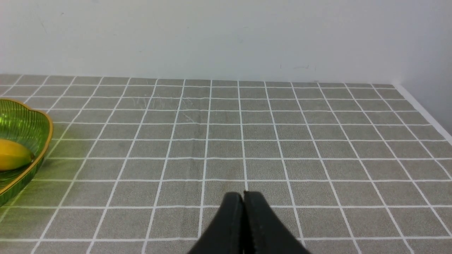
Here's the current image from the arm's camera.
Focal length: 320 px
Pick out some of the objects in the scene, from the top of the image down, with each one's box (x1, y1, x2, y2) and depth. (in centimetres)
1. green bowl: [0, 99, 53, 207], 40.2 cm
2. yellow fruit: [0, 139, 34, 171], 34.3 cm

